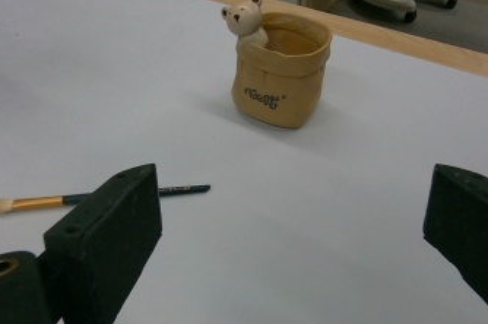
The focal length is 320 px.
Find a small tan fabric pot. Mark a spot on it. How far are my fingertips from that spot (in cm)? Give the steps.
Where the fingertips would meet: pixel (288, 177), depth ≈ 11.2 cm
Small tan fabric pot: pixel (281, 67), depth ≈ 24.3 cm
Ahead = object depth - fingertip depth = 24.3 - 11.2 = 13.1 cm
Right of the fingertips ≈ 0.5 cm
Down from the fingertips ≈ -7.6 cm
Total distance = √(ahead² + right² + down²) = √(13.1² + 0.5² + (-7.6)²) = 15.2 cm
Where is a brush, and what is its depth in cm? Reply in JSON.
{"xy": [8, 205], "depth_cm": 23.0}
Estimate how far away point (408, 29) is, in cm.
169.4
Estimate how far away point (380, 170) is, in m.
0.262
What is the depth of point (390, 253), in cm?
21.4
